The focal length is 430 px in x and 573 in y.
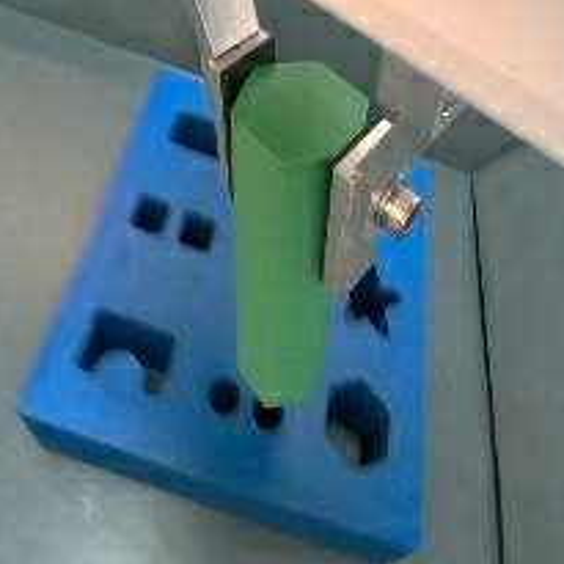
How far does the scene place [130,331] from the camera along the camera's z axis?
0.265 meters

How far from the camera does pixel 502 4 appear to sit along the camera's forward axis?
0.064m

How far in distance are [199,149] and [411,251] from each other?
0.595 feet

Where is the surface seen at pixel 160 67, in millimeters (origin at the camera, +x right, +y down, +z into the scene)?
(-120, -159, 426)

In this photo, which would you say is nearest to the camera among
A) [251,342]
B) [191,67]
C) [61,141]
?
[251,342]

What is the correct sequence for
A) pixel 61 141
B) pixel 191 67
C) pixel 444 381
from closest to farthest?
pixel 444 381 < pixel 61 141 < pixel 191 67

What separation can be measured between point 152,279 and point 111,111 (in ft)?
0.588

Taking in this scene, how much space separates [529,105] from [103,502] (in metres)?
0.271

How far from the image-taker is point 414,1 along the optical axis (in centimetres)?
7.3

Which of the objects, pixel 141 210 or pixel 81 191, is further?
pixel 81 191

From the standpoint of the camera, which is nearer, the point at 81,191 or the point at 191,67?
the point at 81,191

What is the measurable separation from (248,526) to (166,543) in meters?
0.051

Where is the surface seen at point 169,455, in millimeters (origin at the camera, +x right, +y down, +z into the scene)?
(-61, 71, 229)

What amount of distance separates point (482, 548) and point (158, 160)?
1.006 ft

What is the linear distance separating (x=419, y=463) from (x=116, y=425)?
0.577ft

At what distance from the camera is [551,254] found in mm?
350

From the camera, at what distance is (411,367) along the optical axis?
11.09 inches

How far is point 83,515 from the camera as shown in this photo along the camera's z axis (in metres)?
0.252

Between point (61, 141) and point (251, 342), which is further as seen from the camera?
point (61, 141)

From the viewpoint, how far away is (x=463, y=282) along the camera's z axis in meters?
0.386

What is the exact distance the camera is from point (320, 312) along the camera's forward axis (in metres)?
0.158

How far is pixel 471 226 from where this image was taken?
1.367 feet

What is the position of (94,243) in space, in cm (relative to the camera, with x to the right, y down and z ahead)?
(-12.0, -1.9, 27.4)
